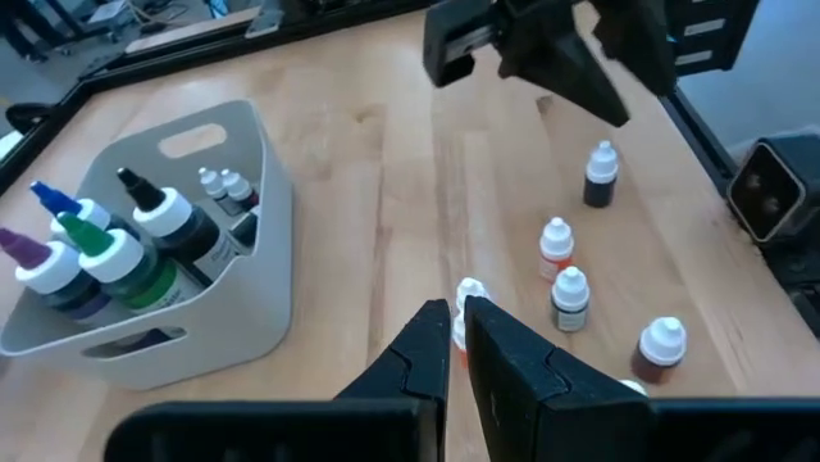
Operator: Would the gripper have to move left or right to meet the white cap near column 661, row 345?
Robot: Right
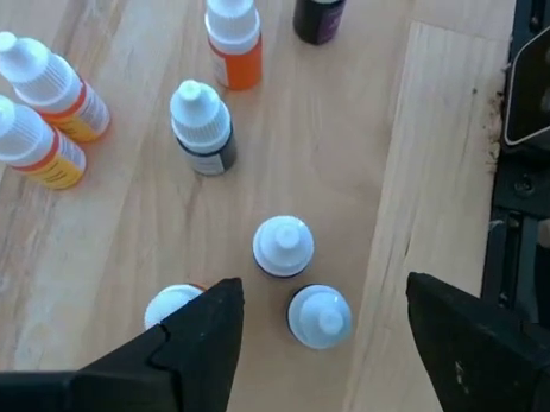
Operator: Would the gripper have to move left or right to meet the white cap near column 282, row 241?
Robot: Left
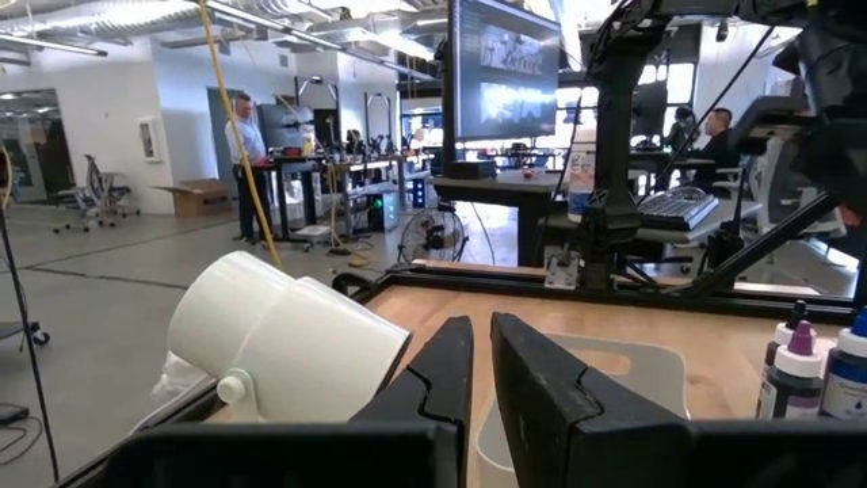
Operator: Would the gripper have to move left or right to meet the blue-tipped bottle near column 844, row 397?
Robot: Right
